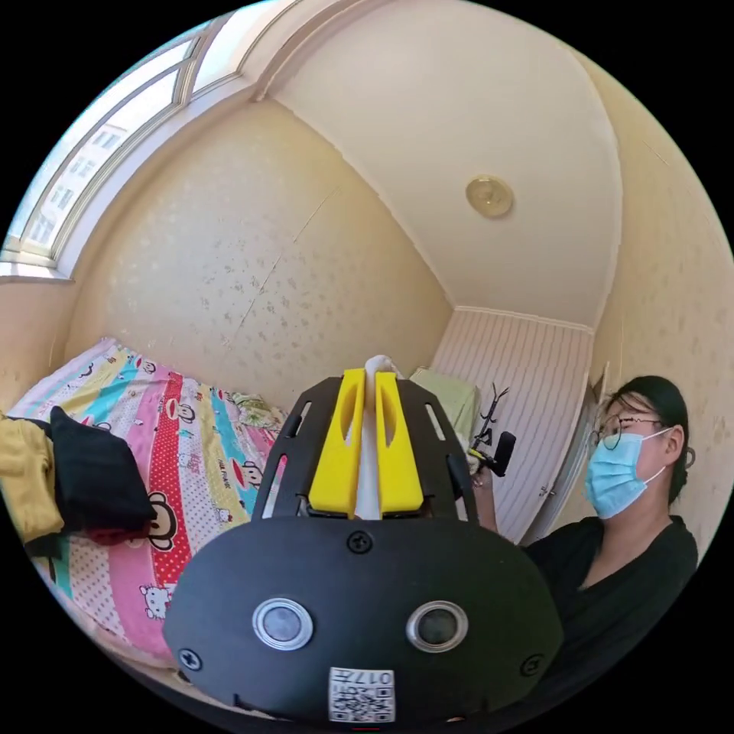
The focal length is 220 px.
| distant one of pixel (209, 338), pixel (366, 345) | Pixel (366, 345) |
| d_depth(pixel (462, 310), pixel (553, 366)) | 3.6 ft |
| distance camera to pixel (430, 275) | 9.5 ft |
| pixel (456, 345) or pixel (311, 209) farther away | Pixel (456, 345) |
